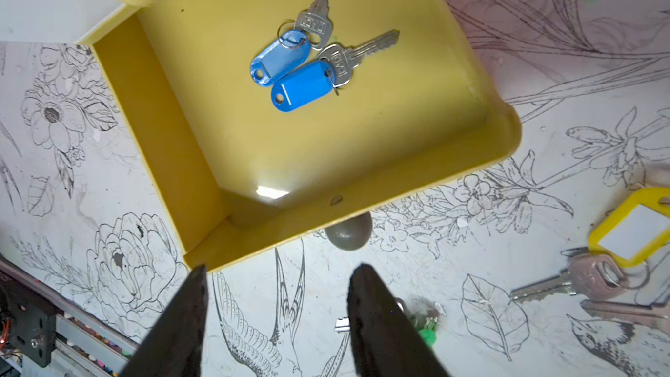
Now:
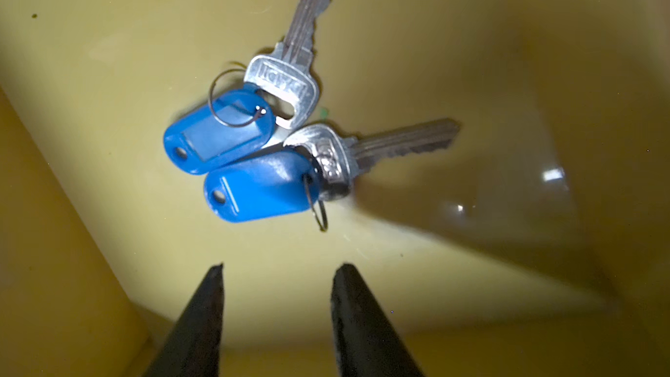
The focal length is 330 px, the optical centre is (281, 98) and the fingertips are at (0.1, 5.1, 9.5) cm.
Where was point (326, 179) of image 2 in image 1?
[338, 74]
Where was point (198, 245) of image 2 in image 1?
[267, 135]
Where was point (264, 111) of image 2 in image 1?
[305, 41]
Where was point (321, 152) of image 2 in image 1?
[334, 59]
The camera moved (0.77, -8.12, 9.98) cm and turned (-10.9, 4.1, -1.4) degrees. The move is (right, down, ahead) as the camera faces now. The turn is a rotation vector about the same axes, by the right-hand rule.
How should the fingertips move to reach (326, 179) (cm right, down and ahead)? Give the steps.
Match in image 1: (338, 74)
Lens distortion: small
Without the rotation = (338, 74) rotated by (10.9, -4.1, 1.4) degrees = (317, 11)
Shift in y = 11 - 179 = -168 px
Pixels from centre = 11 - 98 = -87 px
Depth = (focal length * move down - pixels from centre * move ahead) / shift = (330 * (-8.12) - (-87) * 9.98) / (-168) = (-2679.6 - (-868.26)) / (-168) = -1811.34 / (-168) = 10.8 cm
Right of the camera: about 1.5 cm
Down from the camera: about 2.5 cm
Offset = (right, down, depth) - fingertips = (1.5, 2.5, 10.8) - (0.1, 5.1, 9.5) = (1.4, -2.6, 1.3) cm
Between the fingers? no
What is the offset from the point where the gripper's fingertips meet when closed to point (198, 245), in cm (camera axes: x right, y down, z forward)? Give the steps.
Match in image 1: (267, 135)
Lens distortion: small
Without the rotation = (267, 135) rotated by (10.9, -4.1, 1.4) degrees = (243, 71)
Shift in y = 71 - 245 = -174 px
Pixels from centre = 71 - 98 = -27 px
Depth = (focal length * move down - pixels from centre * move ahead) / shift = (330 * (-8.12) - (-27) * 9.98) / (-174) = (-2679.6 - (-269.46)) / (-174) = -2410.14 / (-174) = 13.9 cm
Right of the camera: about -3.5 cm
Down from the camera: about 5.8 cm
Offset = (right, down, depth) - fingertips = (-3.5, 5.8, 13.9) - (0.1, 5.1, 9.5) = (-3.6, 0.7, 4.4) cm
Between the fingers? no
